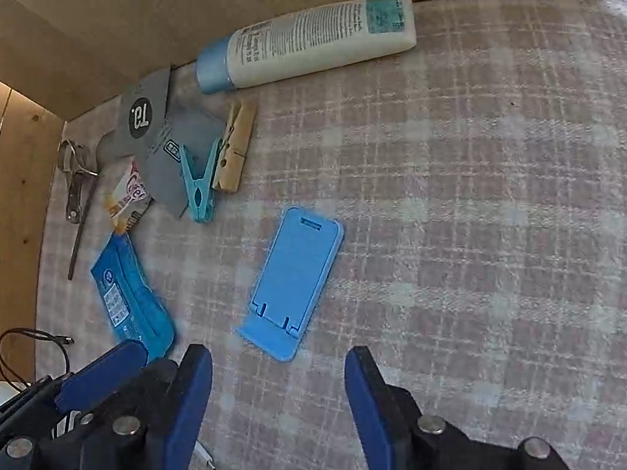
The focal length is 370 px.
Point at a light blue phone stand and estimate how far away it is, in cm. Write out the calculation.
Position in the image: (292, 278)
Endpoints: (262, 350), (318, 215)
Apparent span = √((318 − 262)² + (350 − 215)²) = 146 px
Actual span ≈ 7.5 cm
Depth = focal length × actual span / apparent span = 370 × 7.5 / 146 = 19.0 cm
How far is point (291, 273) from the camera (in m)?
0.188
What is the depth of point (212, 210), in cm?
22.7
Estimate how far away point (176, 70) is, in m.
0.274
